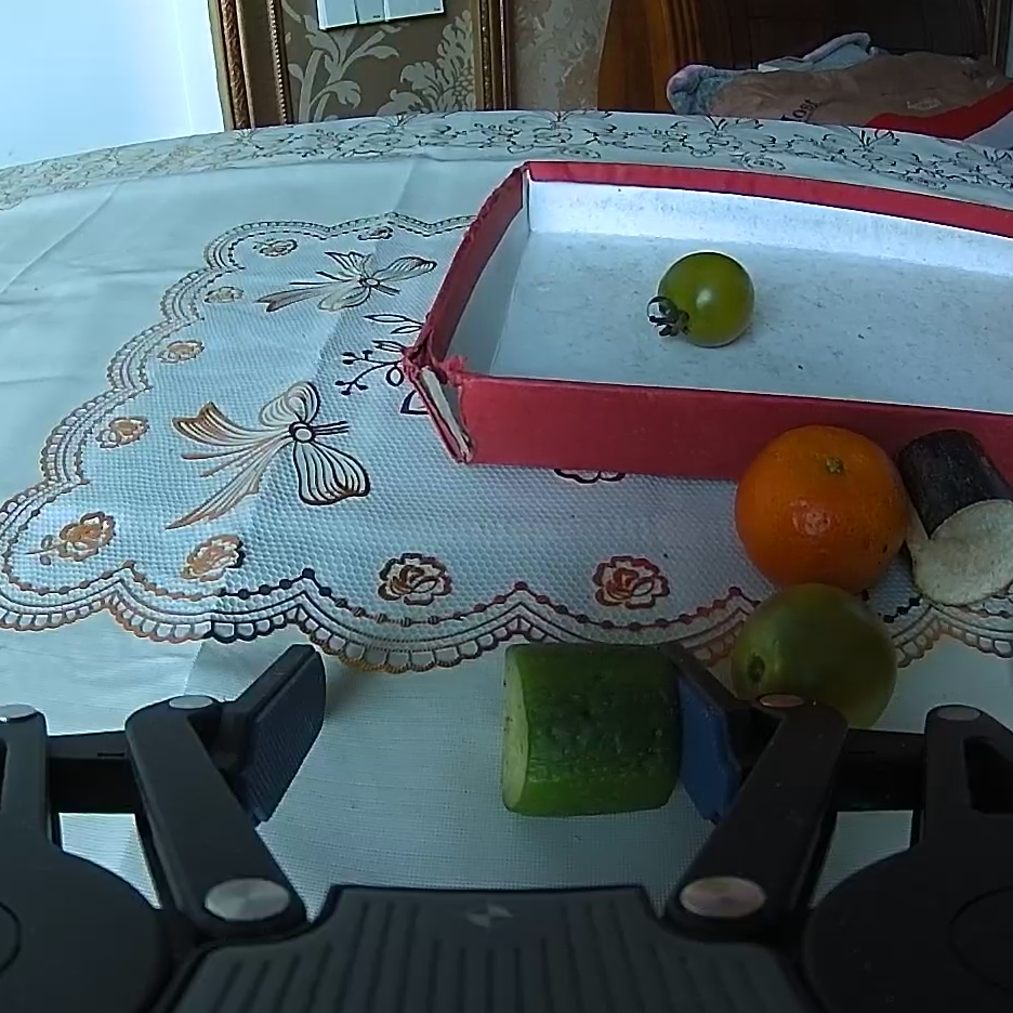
If I tell someone to run a cable straight from the camera to one object, which needs less cable, the green tomato at 705,300 or the green citrus at 816,657?
the green citrus
If I add a logo on one half, which half keeps it off the green tomato at 705,300, left or right?
left
Consider two claims. First: the green tomato at 705,300 is farther from the lens than the green citrus at 816,657. Second: the green citrus at 816,657 is farther from the lens than the green tomato at 705,300. Which one is correct, the first claim or the second claim?
the first claim
